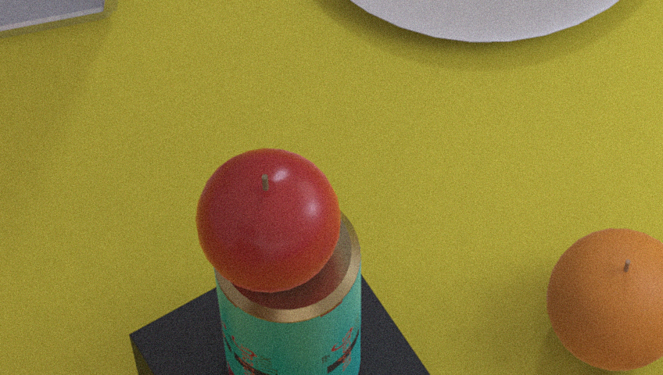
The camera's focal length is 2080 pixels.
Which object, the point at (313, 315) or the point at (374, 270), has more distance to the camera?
the point at (374, 270)
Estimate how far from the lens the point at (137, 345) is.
103.9 centimetres
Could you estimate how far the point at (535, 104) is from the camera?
120.1 centimetres
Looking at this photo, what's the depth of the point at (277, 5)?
123.5 centimetres
